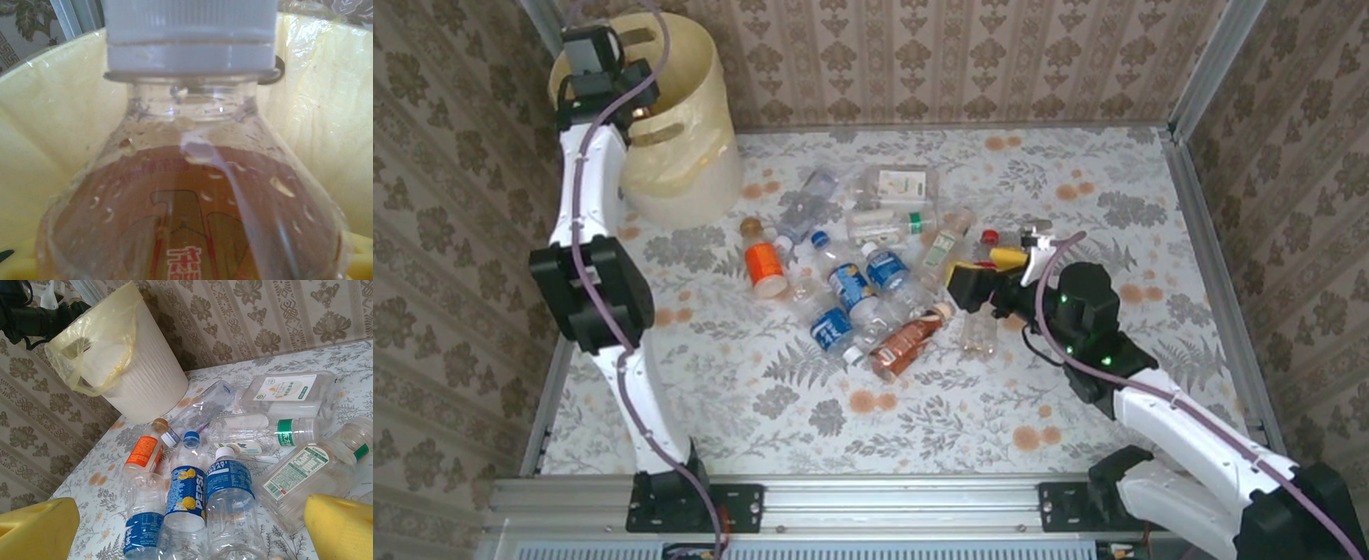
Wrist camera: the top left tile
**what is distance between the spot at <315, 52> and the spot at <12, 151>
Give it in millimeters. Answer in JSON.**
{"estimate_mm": 185}

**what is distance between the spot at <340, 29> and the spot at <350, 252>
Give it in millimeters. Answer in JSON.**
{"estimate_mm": 126}

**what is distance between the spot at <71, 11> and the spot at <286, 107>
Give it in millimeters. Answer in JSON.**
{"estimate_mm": 207}

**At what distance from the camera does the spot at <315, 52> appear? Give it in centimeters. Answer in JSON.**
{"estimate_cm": 14.5}

